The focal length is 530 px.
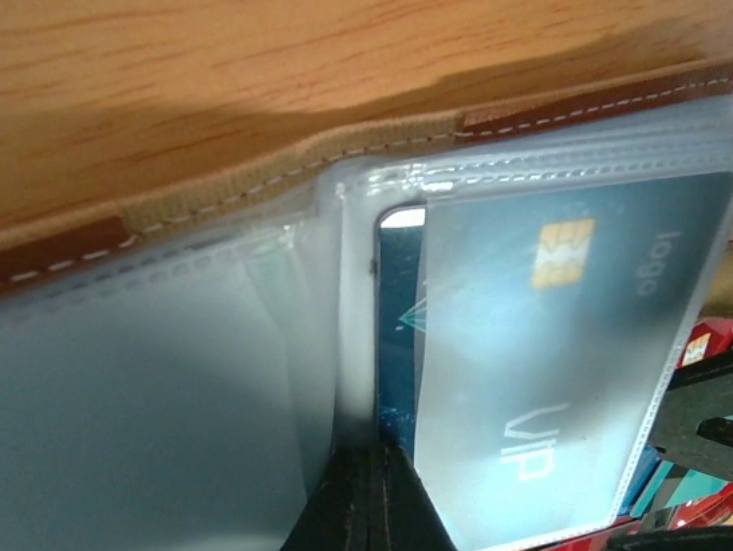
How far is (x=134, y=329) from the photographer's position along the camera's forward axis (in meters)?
0.064

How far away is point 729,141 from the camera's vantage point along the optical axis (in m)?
0.076

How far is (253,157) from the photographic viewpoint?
0.063 metres

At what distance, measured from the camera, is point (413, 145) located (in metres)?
0.070

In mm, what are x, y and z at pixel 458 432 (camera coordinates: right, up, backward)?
(17, -28, -94)

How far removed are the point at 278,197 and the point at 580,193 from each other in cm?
4.2

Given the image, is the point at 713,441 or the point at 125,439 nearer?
the point at 125,439

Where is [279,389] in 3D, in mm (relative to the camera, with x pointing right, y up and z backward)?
(-13, -17, -78)

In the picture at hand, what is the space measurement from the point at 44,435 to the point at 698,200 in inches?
3.79

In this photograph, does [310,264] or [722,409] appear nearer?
[310,264]

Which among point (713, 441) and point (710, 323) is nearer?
point (713, 441)

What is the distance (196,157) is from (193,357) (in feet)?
0.085

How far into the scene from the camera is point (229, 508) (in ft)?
0.280

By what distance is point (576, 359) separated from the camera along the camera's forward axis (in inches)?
3.63

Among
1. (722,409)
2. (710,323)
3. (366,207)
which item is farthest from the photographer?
(710,323)

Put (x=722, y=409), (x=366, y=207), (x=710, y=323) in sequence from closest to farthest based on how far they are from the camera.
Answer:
(x=366, y=207) → (x=722, y=409) → (x=710, y=323)

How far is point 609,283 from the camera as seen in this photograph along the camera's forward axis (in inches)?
3.29

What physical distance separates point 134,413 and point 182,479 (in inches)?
0.61

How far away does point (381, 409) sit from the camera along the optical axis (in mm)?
86

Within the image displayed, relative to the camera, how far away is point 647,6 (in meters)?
0.078

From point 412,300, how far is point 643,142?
0.132 feet

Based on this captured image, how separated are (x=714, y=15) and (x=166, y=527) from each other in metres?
0.120

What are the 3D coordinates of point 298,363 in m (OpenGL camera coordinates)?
(-0.010, -0.013, -0.078)
